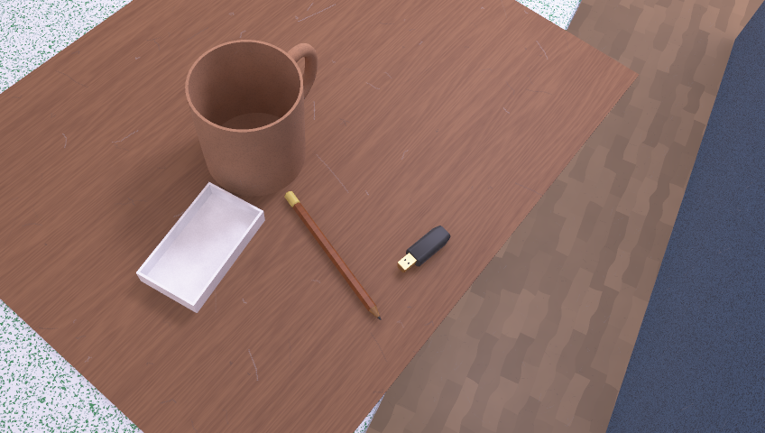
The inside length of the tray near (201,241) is 8.2 centimetres.
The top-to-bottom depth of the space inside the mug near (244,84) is 8.2 centimetres.
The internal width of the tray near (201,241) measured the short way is 4.5 centimetres.
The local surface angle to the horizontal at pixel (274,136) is 90 degrees.
